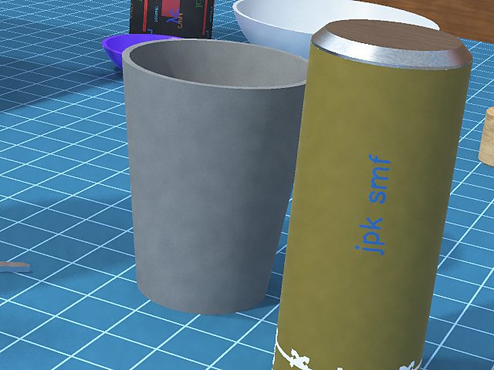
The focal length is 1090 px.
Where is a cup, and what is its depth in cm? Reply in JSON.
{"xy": [210, 167], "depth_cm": 42.0}
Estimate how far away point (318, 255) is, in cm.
36.3
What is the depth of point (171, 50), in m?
0.471
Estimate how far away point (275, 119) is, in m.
0.418
